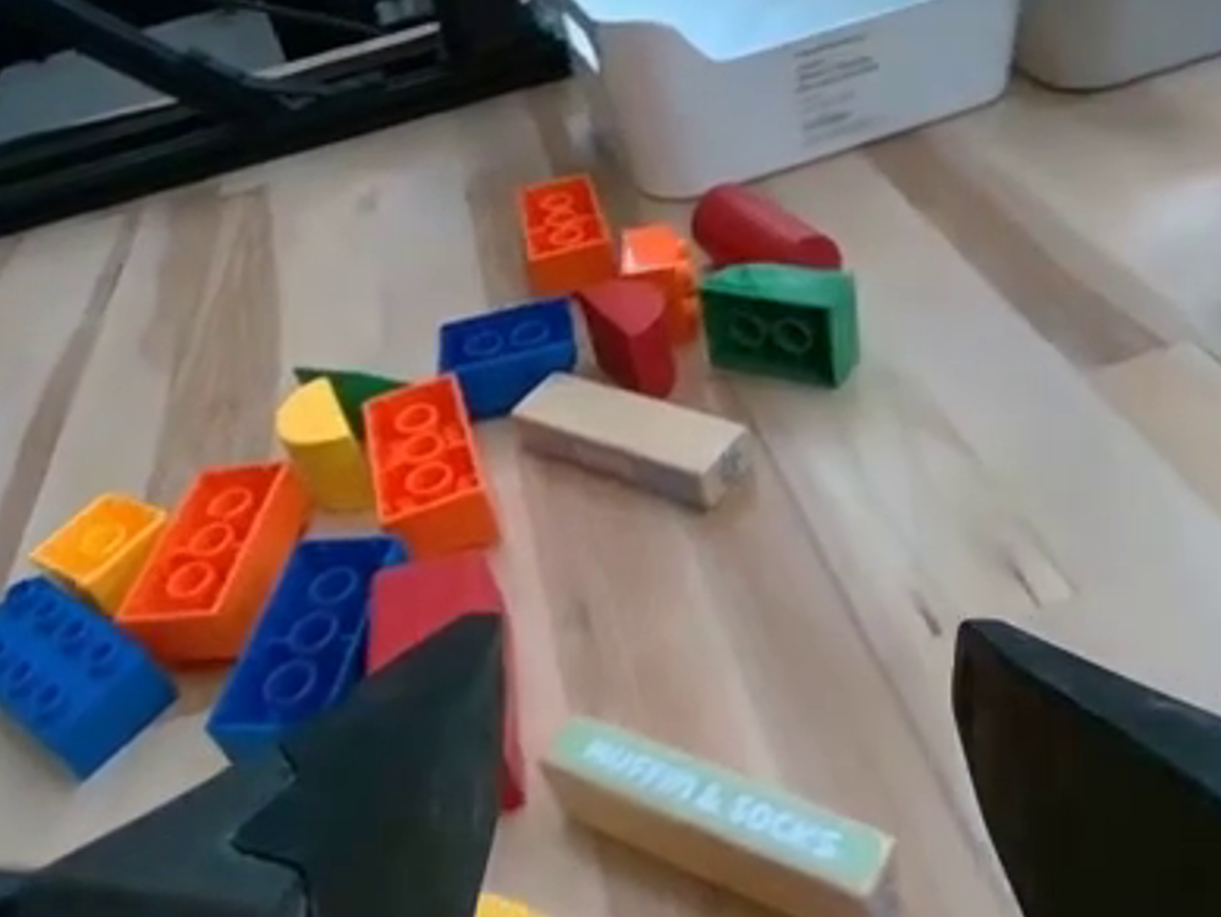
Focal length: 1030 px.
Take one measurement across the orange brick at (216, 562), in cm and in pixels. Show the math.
Actual span ≈ 6.9 cm
Edges: (161, 661), (273, 464)
Apparent span = √((273 − 161)² + (661 − 464)²) = 227 px
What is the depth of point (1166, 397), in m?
0.299
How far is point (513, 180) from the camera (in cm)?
50.0
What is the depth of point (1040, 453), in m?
0.291
